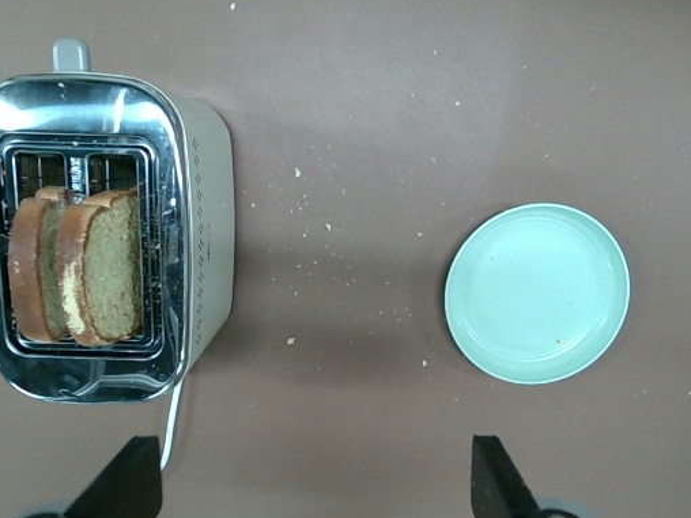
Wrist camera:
**Coming at the toaster from the side nearest the gripper: is that from the left or right in the image?
a: left
b: right**
b

**If the photo were mistakenly rotated 180 degrees and then flipped left-to-right, which side of centre would the toaster be on, right or left?
a: left
b: right**
a

